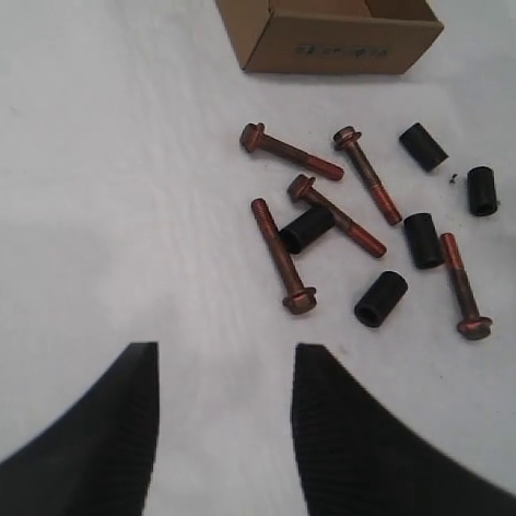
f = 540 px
Q: Actual length of the sleeve, please. Answer in centimeters. No need to be exact. Answer in a sentence.
A: The real-world length of the sleeve comes to approximately 4 centimetres.
